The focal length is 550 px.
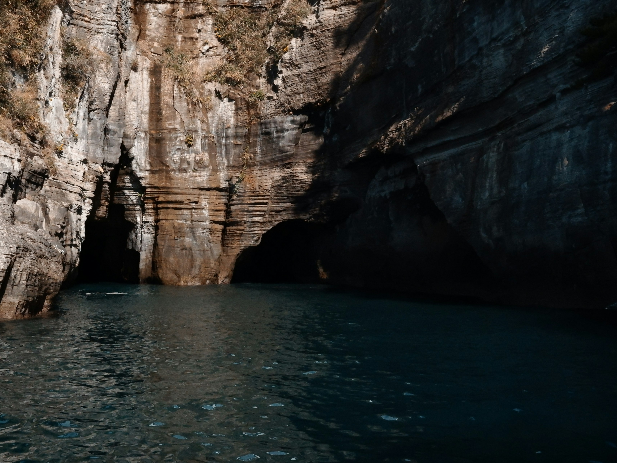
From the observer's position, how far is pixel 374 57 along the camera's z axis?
21.6 meters

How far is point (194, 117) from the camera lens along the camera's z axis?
86.4ft

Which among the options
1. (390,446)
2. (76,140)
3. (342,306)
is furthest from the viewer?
(76,140)

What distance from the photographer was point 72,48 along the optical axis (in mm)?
22343

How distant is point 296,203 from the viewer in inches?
1004

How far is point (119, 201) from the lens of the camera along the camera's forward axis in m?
25.5

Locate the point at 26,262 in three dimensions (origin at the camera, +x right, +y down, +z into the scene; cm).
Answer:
(-676, 75, 1300)

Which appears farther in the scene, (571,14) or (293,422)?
(571,14)

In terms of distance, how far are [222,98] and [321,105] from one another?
17.5ft

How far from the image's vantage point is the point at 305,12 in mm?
25018

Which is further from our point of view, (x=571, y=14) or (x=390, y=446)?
(x=571, y=14)

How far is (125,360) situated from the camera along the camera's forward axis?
8.99 m

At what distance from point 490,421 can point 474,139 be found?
12.6 m

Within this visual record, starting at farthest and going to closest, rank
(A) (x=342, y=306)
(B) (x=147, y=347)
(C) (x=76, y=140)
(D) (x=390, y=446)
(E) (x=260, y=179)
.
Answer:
1. (E) (x=260, y=179)
2. (C) (x=76, y=140)
3. (A) (x=342, y=306)
4. (B) (x=147, y=347)
5. (D) (x=390, y=446)

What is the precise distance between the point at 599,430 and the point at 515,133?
37.6 feet

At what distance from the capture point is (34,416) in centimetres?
617

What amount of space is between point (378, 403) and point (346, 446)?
1400 millimetres

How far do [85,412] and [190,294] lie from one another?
13824 millimetres

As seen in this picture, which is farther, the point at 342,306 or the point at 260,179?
the point at 260,179

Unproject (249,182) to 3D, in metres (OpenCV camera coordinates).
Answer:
(-2.80, -2.30, 25.91)

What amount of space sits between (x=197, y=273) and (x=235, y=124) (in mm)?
7419

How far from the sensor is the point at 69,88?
21660 mm

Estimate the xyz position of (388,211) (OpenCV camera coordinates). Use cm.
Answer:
(328, -82, 2245)
